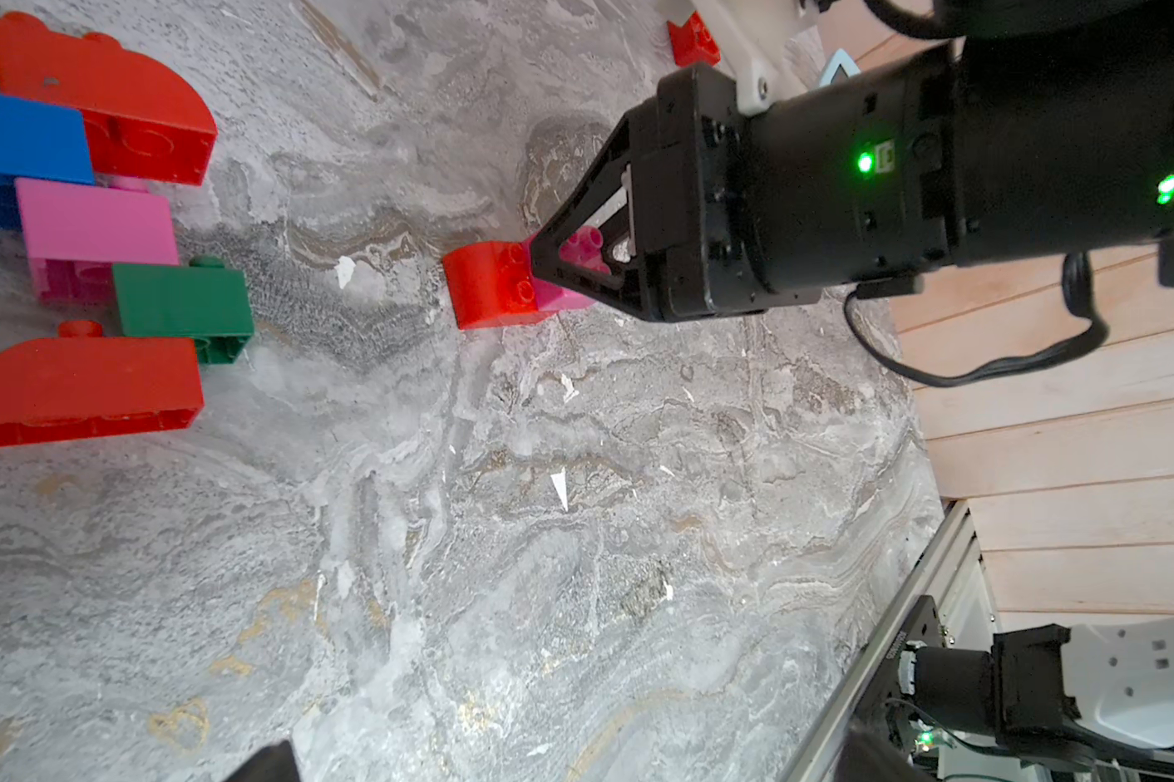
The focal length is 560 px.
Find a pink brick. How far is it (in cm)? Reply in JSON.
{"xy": [86, 228], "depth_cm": 14.5}
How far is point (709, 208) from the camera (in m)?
0.172
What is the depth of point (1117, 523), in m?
0.610
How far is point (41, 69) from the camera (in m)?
0.145
